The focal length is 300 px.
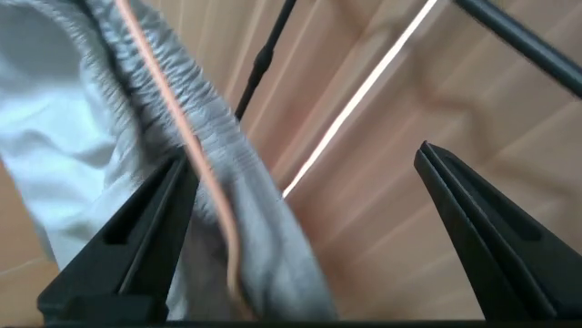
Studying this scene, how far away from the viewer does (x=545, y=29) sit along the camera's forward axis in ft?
1.337

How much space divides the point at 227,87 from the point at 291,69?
259mm

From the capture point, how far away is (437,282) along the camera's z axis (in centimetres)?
66.7

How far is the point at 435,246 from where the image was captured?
0.646 metres

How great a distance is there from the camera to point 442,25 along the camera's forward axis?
49.7cm

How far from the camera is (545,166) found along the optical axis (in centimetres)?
45.7

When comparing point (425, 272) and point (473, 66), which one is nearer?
point (473, 66)

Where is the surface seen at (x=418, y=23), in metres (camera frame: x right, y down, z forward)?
(0.229, -0.251, 0.521)

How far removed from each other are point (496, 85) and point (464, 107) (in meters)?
0.059

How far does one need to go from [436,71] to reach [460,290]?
18.06 inches

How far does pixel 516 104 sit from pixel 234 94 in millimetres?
716

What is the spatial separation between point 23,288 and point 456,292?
1.179 metres

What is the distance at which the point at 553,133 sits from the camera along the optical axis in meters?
0.437

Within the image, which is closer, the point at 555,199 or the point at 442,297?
the point at 555,199

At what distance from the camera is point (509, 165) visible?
49.1 centimetres

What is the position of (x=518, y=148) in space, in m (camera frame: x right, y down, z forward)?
(0.370, -0.027, 0.474)

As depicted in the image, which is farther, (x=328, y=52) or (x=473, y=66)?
(x=328, y=52)

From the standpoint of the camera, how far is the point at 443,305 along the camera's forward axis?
674 millimetres

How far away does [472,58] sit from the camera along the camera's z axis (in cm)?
48.0

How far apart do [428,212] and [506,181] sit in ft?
0.547

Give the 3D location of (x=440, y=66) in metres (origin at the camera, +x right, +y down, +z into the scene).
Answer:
(0.267, -0.175, 0.520)
